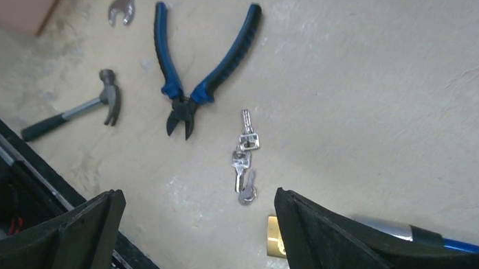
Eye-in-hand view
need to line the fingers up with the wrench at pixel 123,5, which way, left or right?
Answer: left
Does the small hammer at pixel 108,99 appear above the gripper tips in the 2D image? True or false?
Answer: True
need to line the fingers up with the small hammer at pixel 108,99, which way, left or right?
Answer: left
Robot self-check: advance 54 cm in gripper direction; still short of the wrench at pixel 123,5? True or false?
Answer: False
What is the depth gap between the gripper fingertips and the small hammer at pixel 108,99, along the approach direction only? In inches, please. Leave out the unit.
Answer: 7.3
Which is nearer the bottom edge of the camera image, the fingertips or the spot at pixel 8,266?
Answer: The spot at pixel 8,266
